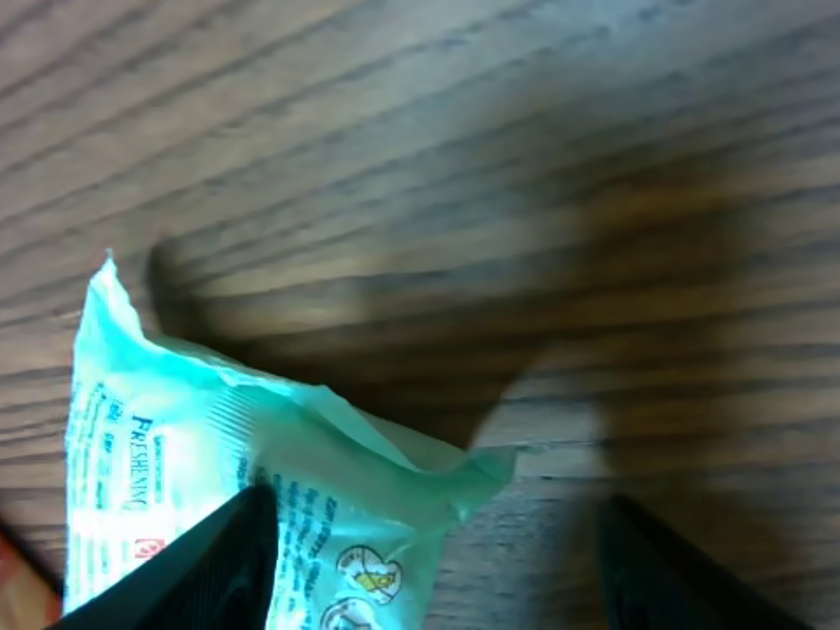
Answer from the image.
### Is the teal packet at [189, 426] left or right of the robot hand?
left

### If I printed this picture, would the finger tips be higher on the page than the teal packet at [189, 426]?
no

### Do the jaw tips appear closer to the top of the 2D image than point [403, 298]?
no

